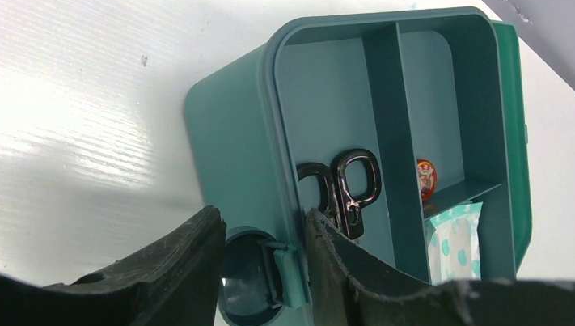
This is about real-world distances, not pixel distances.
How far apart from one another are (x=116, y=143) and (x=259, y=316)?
0.486 ft

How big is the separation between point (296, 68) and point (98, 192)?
0.486 feet

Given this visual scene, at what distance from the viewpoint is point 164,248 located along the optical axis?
0.094m

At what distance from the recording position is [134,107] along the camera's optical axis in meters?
0.233

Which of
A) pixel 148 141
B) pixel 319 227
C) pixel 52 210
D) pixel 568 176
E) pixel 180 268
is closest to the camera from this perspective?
pixel 180 268

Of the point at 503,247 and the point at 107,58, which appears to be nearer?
the point at 107,58

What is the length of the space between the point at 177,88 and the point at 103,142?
0.206 feet

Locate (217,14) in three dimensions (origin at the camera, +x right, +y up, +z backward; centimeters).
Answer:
(-5.3, 11.1, -26.5)

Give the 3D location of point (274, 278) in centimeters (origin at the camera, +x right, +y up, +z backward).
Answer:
(-0.6, -4.9, -14.8)

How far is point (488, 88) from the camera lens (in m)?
0.244

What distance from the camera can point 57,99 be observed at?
20.7 centimetres

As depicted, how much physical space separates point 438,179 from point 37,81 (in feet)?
0.869

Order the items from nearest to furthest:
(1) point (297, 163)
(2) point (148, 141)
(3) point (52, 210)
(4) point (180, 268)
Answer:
(4) point (180, 268), (1) point (297, 163), (3) point (52, 210), (2) point (148, 141)

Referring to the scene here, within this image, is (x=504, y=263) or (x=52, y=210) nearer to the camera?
(x=52, y=210)

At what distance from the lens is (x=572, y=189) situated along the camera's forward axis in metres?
0.657

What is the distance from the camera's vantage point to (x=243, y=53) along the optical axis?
0.907 feet

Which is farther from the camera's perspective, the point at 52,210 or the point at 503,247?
the point at 503,247

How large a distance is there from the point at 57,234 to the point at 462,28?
296mm

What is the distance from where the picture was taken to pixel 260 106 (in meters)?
0.145

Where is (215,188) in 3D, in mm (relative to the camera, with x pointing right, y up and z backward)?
(-45, -16, -215)

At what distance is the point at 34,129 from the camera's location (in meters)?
0.201

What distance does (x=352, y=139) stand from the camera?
206 millimetres

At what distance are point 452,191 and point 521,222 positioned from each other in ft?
0.571
